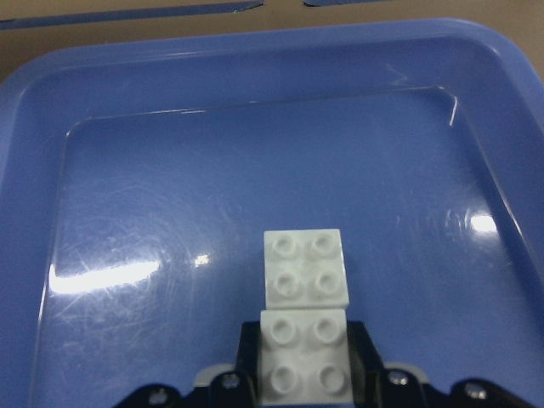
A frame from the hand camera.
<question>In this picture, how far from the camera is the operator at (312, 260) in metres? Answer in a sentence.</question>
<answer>This image doesn't seem to have an operator in it.</answer>
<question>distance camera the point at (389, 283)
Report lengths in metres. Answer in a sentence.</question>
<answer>The point at (389, 283) sits about 0.176m away.</answer>
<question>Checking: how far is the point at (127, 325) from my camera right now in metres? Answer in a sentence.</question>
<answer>I'd estimate 0.166m.</answer>
